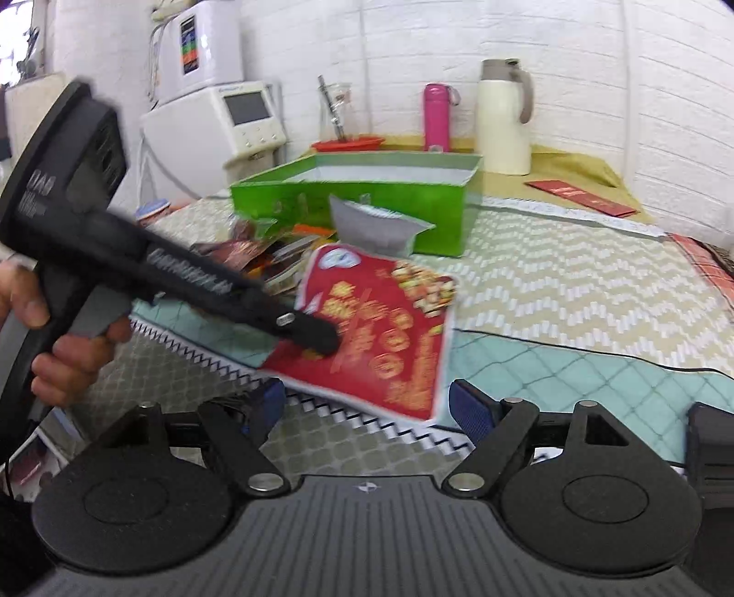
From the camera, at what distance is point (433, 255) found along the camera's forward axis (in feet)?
1.080

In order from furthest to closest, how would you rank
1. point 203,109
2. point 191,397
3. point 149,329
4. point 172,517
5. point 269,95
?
point 269,95, point 203,109, point 149,329, point 191,397, point 172,517

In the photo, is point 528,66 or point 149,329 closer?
point 149,329

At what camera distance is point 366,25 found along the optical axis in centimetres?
69.7

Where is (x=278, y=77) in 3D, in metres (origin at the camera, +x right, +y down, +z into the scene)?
(-0.278, -0.682, 0.870)

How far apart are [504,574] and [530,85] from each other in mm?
729

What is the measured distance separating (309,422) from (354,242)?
0.165 metres

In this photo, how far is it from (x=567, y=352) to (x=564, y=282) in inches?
3.89

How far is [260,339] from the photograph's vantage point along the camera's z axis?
0.239m

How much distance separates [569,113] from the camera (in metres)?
0.620

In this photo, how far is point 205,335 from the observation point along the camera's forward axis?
0.246 meters

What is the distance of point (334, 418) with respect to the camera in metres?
0.175

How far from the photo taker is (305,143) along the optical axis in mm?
962

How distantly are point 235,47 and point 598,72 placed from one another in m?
0.980

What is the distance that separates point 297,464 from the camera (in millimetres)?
152

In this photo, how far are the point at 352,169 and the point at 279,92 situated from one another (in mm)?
614

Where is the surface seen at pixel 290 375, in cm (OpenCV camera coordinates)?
(-4.1, 4.0, 17.5)

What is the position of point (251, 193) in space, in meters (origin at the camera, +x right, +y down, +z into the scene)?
(-0.138, -0.125, 0.376)

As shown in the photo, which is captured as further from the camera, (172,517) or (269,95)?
(269,95)

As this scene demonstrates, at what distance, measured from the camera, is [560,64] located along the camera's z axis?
0.565 meters

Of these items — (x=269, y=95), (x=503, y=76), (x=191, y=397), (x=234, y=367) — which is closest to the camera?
(x=191, y=397)

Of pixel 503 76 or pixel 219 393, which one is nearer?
pixel 219 393

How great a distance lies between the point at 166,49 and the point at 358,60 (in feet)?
2.015
